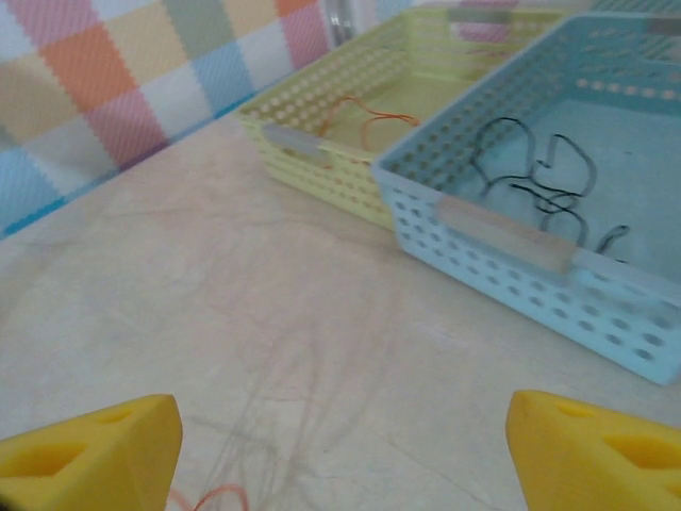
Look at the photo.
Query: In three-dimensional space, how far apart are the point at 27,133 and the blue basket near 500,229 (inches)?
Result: Around 24.1 inches.
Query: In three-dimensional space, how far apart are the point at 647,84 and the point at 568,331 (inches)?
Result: Around 10.9 inches.
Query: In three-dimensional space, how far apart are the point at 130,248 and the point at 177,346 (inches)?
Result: Around 6.6 inches.
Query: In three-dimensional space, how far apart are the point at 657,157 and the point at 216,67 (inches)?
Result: Around 23.7 inches.
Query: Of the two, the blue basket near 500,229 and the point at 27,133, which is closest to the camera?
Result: The blue basket near 500,229.
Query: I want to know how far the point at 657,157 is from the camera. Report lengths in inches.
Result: Around 13.6 inches.
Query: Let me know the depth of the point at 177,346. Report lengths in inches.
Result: Around 12.9 inches.
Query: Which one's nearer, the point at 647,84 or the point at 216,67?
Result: The point at 647,84.
